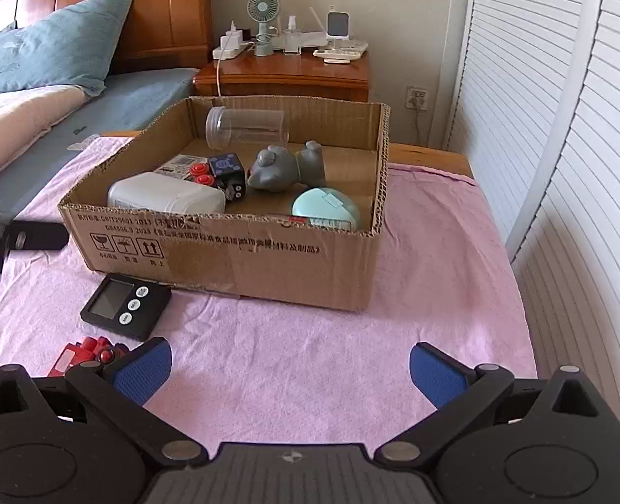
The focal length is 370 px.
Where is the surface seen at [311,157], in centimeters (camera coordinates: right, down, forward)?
(0.2, -8.7, 33.4)

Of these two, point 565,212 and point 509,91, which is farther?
point 509,91

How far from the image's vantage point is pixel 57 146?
67.8 cm

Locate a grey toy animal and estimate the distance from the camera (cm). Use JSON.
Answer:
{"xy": [280, 170], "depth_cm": 32.4}

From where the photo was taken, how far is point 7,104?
26.27 inches

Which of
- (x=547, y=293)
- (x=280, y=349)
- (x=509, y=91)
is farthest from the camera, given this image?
(x=509, y=91)

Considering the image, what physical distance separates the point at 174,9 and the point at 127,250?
1044mm

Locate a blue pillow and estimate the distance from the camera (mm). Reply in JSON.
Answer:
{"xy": [51, 50], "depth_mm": 789}

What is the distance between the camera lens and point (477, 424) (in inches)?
2.64

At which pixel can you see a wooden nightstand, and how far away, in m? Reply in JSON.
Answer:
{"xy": [285, 75], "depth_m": 0.885}

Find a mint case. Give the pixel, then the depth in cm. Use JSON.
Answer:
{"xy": [327, 212], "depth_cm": 29.9}

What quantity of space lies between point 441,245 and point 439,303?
0.232ft

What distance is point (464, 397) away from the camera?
7.4 cm

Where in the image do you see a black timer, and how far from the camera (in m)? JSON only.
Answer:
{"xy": [125, 307], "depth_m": 0.264}

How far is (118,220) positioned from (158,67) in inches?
41.39

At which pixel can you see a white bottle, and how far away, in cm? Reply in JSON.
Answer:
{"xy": [165, 199], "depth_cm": 26.2}

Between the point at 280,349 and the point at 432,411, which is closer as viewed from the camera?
the point at 432,411

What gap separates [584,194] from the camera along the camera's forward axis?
16.28 inches

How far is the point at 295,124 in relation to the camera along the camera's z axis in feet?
1.408

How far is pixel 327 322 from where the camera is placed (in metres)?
0.269

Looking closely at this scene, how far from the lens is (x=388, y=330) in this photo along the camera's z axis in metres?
0.264

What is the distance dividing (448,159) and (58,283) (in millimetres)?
475

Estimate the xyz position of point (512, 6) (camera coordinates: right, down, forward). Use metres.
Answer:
(0.492, -0.586, 0.641)
